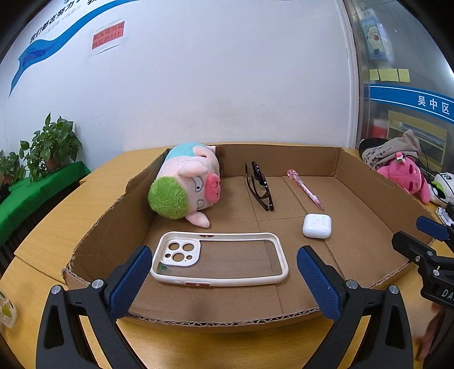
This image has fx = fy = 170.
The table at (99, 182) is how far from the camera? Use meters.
Somewhere near 0.457 meters.
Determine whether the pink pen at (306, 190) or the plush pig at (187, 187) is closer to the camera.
The plush pig is closest.
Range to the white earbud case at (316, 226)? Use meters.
Somewhere near 0.213 meters.
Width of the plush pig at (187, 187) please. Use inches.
Maybe 3.7 inches.
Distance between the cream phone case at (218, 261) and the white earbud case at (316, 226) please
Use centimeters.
Somewhere around 13.9 centimeters.
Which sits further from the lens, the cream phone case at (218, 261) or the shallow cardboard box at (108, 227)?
Looks like the cream phone case.
